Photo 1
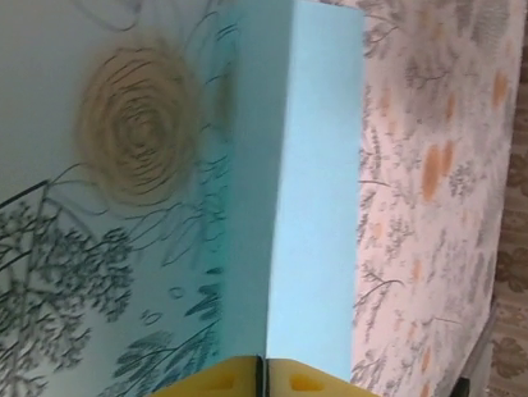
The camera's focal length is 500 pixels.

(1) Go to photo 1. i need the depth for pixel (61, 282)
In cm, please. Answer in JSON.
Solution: {"result_cm": 10.7}
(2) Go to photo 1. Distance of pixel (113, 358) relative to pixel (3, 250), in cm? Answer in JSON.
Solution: {"result_cm": 4.3}
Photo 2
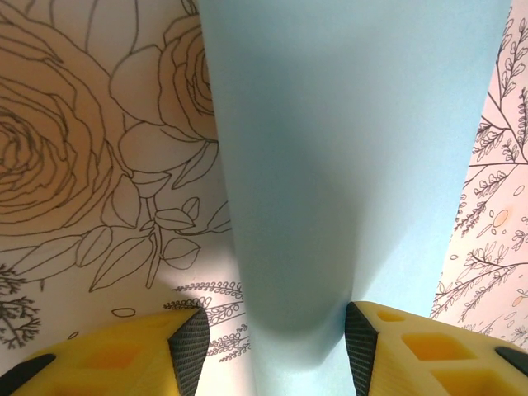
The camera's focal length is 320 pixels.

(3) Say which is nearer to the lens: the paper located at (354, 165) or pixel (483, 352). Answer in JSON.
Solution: {"result": "pixel (483, 352)"}
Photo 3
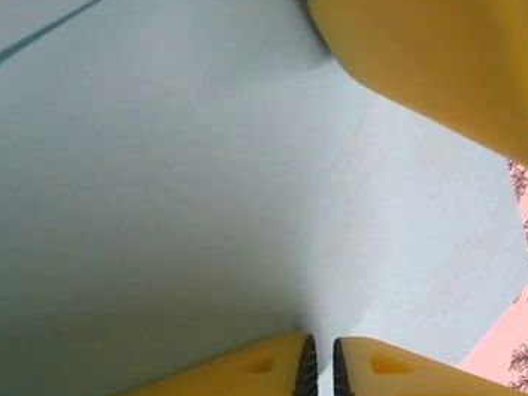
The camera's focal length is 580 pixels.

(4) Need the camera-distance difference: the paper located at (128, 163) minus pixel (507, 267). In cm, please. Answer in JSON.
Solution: {"result_cm": -5.2}
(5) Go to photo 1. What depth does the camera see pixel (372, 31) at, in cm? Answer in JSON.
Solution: {"result_cm": 22.6}
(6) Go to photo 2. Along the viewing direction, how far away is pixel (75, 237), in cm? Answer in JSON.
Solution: {"result_cm": 6.7}
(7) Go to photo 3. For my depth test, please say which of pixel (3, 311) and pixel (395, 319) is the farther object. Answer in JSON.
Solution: {"result": "pixel (395, 319)"}
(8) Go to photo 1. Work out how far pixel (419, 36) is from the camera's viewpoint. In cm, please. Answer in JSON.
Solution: {"result_cm": 28.1}
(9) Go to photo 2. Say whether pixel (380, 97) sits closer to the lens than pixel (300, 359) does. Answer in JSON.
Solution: {"result": true}
